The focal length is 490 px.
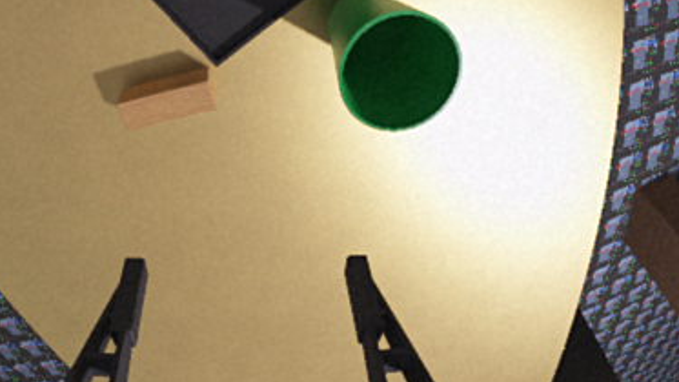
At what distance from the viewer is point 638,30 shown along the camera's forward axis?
1.354m

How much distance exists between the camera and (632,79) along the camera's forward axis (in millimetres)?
1464

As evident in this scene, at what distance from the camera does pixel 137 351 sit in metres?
0.624

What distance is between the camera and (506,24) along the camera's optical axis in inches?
17.09

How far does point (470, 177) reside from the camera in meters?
0.537

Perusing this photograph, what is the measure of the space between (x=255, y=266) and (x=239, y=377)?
24.3cm

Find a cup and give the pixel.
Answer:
[392,60]

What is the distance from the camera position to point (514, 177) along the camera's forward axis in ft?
1.806

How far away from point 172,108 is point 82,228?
20.0 cm

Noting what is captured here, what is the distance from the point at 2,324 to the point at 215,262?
5.507ft

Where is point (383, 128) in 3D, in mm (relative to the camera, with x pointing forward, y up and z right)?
(348, 44, 31)

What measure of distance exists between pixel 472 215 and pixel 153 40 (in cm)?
39.9

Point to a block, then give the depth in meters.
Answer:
[168,99], 0.382 meters

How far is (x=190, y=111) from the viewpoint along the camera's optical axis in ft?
1.290

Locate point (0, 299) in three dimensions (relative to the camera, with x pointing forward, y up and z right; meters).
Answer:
(1.529, -0.438, -1.262)

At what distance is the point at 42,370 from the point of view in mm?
1829
